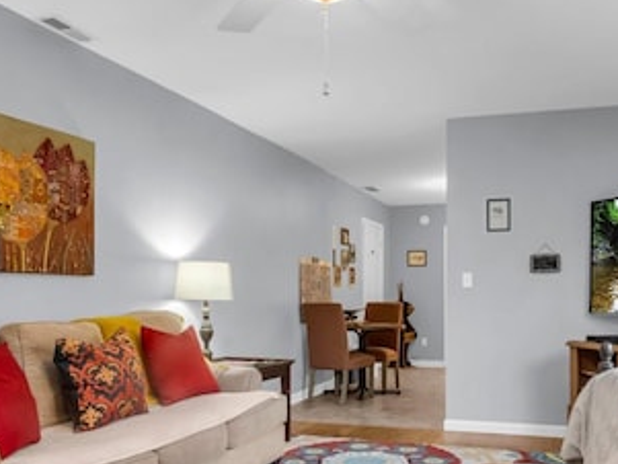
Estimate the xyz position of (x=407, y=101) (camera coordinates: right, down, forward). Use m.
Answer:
(0.74, -0.94, 4.57)

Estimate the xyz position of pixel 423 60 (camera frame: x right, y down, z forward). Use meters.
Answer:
(0.71, -1.02, 3.78)

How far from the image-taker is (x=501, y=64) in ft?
12.5

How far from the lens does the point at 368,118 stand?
500 cm

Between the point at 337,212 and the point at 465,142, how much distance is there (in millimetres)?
2719

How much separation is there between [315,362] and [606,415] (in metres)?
4.29

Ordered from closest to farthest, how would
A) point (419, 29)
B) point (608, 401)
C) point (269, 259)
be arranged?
point (608, 401)
point (419, 29)
point (269, 259)

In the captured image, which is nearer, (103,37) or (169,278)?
(103,37)

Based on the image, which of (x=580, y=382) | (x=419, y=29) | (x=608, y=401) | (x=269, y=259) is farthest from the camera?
(x=269, y=259)

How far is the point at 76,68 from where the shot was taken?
12.4ft

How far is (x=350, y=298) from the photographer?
7.77m

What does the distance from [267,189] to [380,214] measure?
359 centimetres

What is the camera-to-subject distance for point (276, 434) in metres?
3.47

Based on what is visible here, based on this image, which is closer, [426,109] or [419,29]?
[419,29]

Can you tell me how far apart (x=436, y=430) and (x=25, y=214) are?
10.6 feet

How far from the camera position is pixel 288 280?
6082 mm

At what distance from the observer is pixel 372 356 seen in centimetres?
614

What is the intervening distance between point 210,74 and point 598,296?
3.12 meters

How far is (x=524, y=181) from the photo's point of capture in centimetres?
473

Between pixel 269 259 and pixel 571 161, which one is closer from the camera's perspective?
pixel 571 161

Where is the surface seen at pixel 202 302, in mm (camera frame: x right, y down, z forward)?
(-775, 546, 4671)

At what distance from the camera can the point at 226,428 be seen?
9.63 ft

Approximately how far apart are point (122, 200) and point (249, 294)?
5.44 ft
